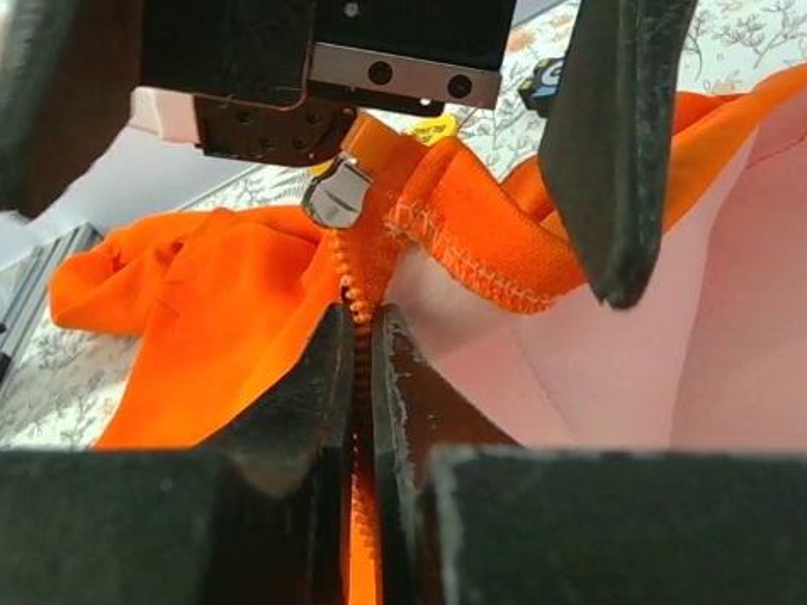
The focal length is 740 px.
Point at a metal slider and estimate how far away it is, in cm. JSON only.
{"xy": [338, 192], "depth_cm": 13.1}
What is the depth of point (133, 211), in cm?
83.4
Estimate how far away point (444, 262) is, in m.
0.138
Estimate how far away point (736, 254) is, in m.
0.323
